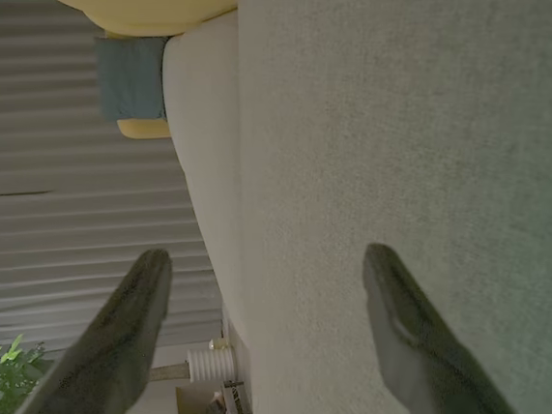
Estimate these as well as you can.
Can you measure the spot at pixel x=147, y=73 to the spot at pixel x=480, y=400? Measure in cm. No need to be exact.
I'd say 284 cm.
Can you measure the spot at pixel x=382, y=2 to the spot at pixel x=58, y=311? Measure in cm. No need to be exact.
I'd say 446 cm.
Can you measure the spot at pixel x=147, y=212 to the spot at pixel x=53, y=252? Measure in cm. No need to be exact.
I'd say 84 cm.
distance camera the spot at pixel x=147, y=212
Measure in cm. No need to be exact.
397 cm, roughly.
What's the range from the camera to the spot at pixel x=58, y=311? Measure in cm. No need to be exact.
Roughly 406 cm from the viewpoint.
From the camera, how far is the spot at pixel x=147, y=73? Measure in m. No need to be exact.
Around 2.69 m.
